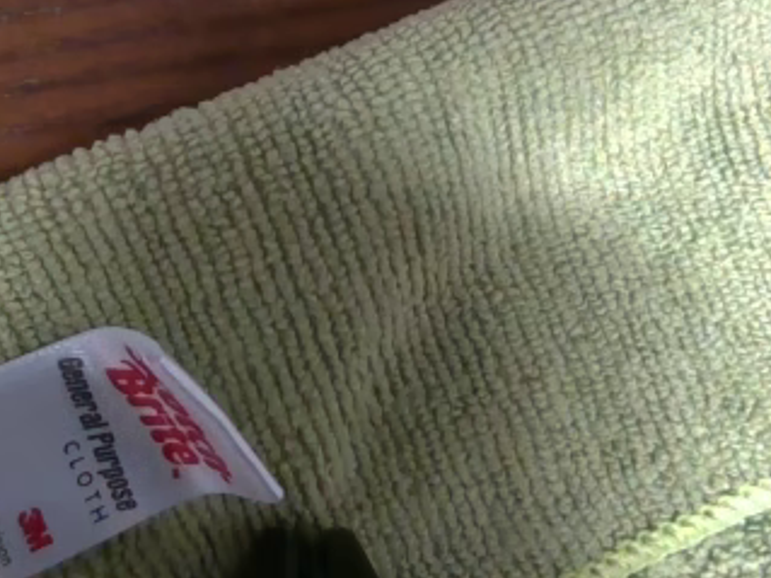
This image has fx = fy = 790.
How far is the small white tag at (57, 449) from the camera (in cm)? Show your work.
Physical span ≈ 2.2 cm
Edges: (27, 357), (90, 545)
Span in the image = √((90 − 27)² + (545 − 357)²) = 198 px
Depth = focal length × physical span / span in the image = 790 × 2.2 / 198 = 8.8 cm
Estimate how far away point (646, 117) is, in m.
0.104
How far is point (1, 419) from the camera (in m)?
0.088
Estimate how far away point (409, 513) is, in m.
0.095
